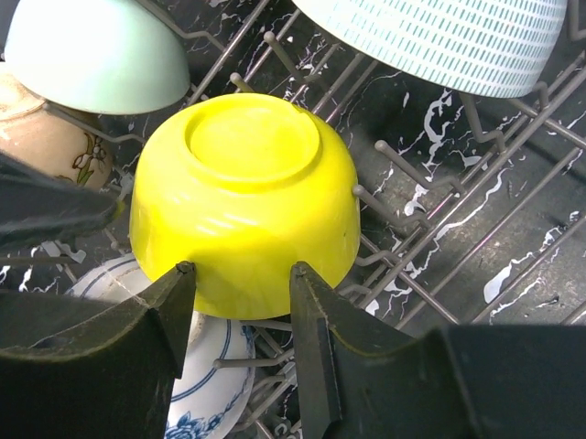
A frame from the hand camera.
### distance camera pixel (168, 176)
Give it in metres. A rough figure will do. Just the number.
0.15

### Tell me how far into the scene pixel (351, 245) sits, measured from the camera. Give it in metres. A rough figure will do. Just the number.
0.17

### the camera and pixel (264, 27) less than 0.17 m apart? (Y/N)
N

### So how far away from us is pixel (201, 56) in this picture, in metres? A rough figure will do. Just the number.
0.33

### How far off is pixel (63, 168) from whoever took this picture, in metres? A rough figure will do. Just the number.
0.24

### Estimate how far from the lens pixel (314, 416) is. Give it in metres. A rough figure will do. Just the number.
0.09

